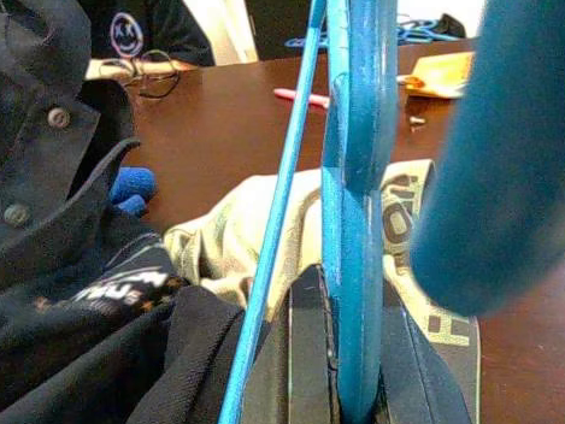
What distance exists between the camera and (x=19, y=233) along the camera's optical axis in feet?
0.750

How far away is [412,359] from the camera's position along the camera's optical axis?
0.246 feet

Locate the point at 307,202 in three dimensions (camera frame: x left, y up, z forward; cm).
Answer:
(-1.2, 0.4, 23.4)

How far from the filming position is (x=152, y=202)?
1.327 feet

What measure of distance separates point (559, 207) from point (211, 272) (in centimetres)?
20.0

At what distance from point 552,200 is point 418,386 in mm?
32

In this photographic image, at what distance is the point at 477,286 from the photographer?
69mm

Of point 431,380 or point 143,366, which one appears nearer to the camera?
point 431,380

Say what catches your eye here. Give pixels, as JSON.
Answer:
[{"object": "hanger", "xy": [360, 111]}]

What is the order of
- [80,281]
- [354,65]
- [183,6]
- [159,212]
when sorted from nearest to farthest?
[354,65] → [80,281] → [159,212] → [183,6]

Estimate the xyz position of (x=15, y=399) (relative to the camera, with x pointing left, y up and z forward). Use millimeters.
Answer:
(103, -72, 191)

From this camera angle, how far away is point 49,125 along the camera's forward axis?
0.836ft

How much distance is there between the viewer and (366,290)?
0.219 ft

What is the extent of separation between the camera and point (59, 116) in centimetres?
25.6

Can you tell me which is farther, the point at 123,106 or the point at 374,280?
the point at 123,106

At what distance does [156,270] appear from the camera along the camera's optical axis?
0.235 meters
